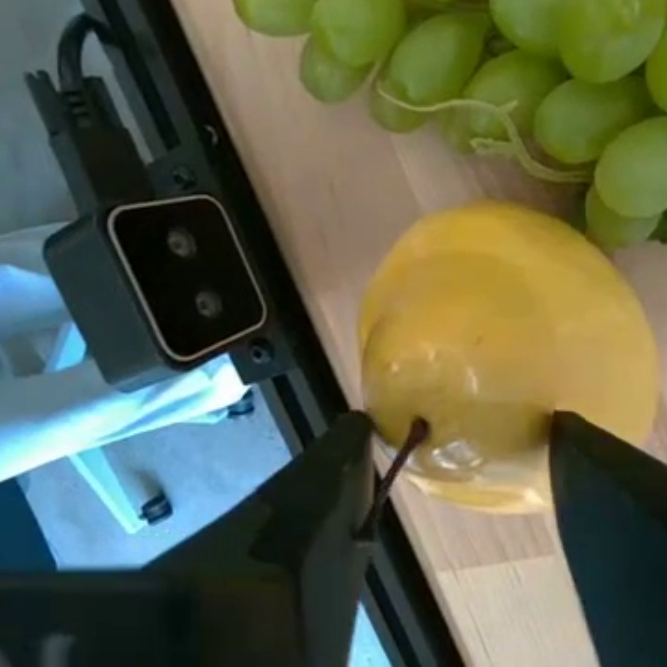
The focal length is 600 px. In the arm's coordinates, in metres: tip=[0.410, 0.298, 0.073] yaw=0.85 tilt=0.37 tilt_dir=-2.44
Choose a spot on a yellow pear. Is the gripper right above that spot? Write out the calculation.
Yellow pear: pixel (510, 349)
Where the gripper would land: (462, 433)
Gap right in the image ~ 0.006 m
Gap up in the image ~ 0.013 m
Image right, in the arm's axes = (cos(yaw), sin(yaw)) = (cos(0.85), sin(0.85)) = (0.660, 0.751)
Image up, in the arm's axes = (-sin(yaw), cos(yaw)) = (-0.751, 0.660)
Move = gap right * image right + gap up * image up = 0.006 * (0.660, 0.751) + 0.013 * (-0.751, 0.660) = (-0.006, 0.013) m
New position = tip + move = (0.410, 0.298) + (-0.006, 0.013) = (0.404, 0.311) m
Distance to move = sqrt((-0.006)**2 + 0.013**2) = 0.014 m
Lined up (within 0.02 m)? 0.014 < 0.02, so yes
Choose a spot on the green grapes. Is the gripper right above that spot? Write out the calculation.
Green grapes: pixel (593, 93)
Where the gripper would land: (462, 433)
Gap right in the image ~ 0.015 m
Gap up in the image ~ 0.060 m
Image right, in the arm's axes = (cos(yaw), sin(yaw)) = (cos(0.85), sin(0.85)) = (0.660, 0.751)
Image up, in the arm's axes = (-sin(yaw), cos(yaw)) = (-0.751, 0.660)
Move = gap right * image right + gap up * image up = 0.015 * (0.660, 0.751) + 0.060 * (-0.751, 0.660) = (-0.035, 0.051) m
New position = tip + move = (0.410, 0.298) + (-0.035, 0.051) = (0.375, 0.349) m
Distance to move = sqrt((-0.035)**2 + 0.051**2) = 0.062 m
Lined up (within 0.02 m)? 0.062 >= 0.02, so no
